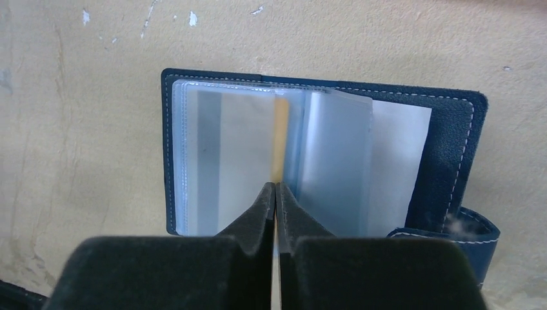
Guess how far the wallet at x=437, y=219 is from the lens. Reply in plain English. Depth: 0.132 m.
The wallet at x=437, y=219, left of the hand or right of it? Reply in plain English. That's right.
